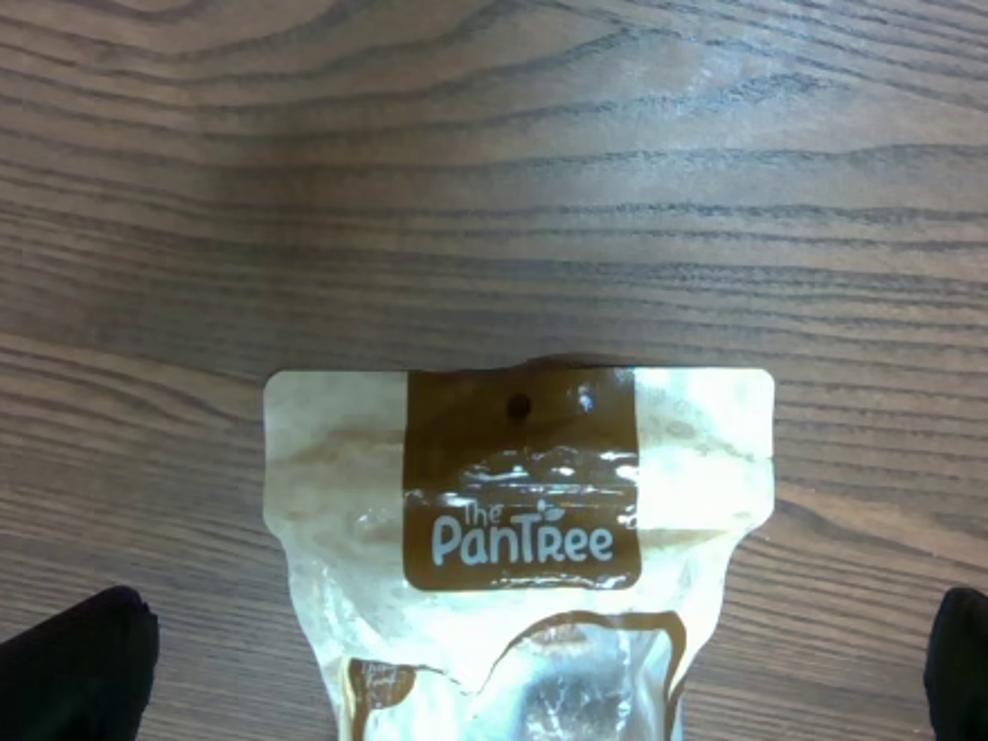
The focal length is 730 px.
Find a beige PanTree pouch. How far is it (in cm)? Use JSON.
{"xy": [514, 507], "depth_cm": 21.5}
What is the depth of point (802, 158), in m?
0.207
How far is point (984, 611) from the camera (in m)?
0.083
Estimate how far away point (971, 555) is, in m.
0.246
